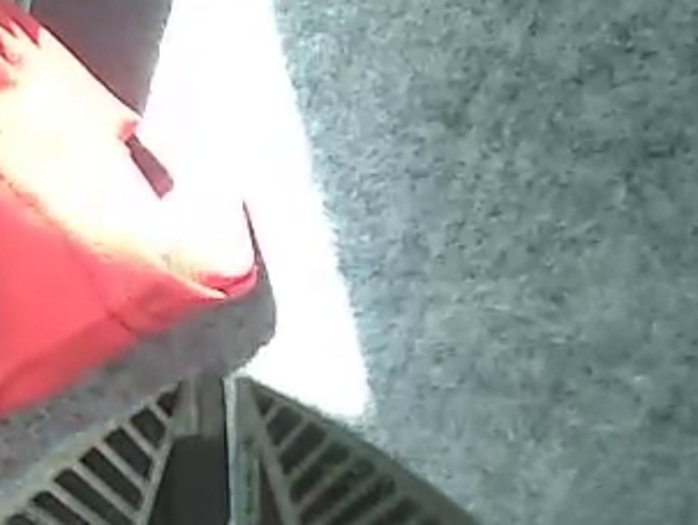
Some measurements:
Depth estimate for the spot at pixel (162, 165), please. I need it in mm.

232 mm

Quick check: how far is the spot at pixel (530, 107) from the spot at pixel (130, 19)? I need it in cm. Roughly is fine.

9 cm

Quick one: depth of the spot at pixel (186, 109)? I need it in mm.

230 mm

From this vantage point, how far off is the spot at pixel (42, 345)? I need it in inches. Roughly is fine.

8 in

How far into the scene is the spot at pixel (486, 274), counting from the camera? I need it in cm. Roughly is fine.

24 cm

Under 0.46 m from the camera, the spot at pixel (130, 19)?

yes

